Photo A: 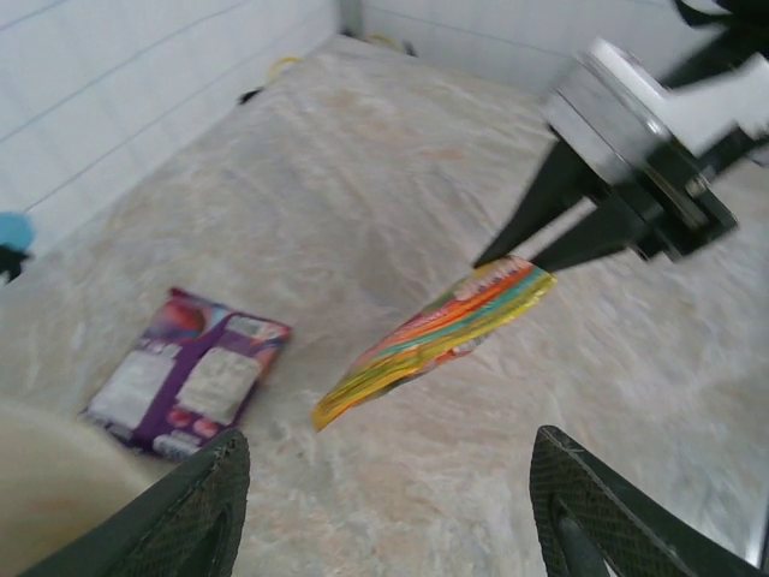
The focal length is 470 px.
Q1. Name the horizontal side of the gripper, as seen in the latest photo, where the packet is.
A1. right

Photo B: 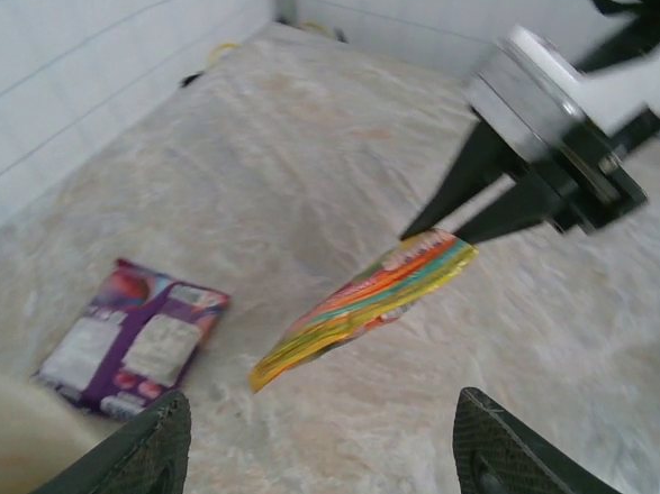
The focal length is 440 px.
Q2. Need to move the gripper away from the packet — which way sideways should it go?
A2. left

